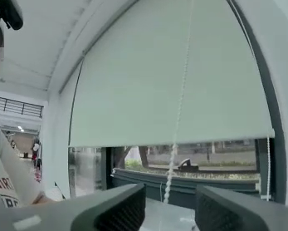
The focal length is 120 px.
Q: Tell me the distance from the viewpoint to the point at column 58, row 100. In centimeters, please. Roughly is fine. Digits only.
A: 271
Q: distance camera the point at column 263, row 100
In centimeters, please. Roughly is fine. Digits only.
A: 26
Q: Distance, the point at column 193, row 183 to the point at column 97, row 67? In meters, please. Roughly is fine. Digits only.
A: 1.21
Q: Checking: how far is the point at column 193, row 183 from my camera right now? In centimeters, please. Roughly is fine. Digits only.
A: 40
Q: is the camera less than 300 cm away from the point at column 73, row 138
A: yes
